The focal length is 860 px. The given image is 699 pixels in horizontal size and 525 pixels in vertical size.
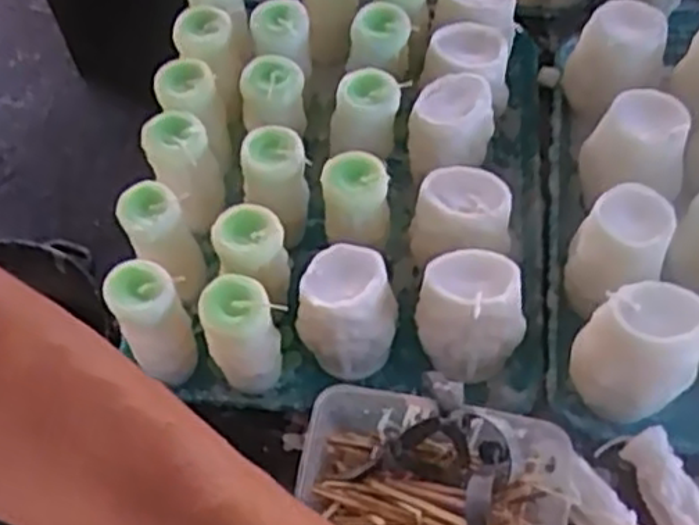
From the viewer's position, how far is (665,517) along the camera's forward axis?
579 mm

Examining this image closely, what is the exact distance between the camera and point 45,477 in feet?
1.15

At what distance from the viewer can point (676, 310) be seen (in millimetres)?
595

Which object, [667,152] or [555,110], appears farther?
[555,110]

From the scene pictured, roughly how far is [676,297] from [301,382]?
0.30 meters

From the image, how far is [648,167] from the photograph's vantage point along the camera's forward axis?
0.71 m

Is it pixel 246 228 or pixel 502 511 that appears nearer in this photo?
pixel 502 511

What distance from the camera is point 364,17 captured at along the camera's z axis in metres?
0.79

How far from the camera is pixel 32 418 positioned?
0.34m

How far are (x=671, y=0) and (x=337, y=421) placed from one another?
1.829 feet

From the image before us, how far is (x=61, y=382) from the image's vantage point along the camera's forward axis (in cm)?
35.4

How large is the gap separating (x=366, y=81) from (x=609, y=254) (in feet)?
0.83

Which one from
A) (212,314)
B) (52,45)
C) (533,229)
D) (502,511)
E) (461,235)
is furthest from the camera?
(52,45)

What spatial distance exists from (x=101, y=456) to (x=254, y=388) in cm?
35.4

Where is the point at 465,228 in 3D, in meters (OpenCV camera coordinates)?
(0.092, -0.027, 0.692)

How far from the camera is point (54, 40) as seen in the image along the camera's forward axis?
78.29 inches

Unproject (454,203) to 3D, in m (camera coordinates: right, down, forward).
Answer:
(0.083, -0.046, 0.686)

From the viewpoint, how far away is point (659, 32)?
761 mm

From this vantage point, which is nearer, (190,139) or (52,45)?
(190,139)

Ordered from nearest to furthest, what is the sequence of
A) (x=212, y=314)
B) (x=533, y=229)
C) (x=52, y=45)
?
(x=212, y=314) < (x=533, y=229) < (x=52, y=45)

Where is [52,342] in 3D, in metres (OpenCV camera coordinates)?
(-0.128, 0.035, 0.368)

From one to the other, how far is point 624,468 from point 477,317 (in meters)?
0.15
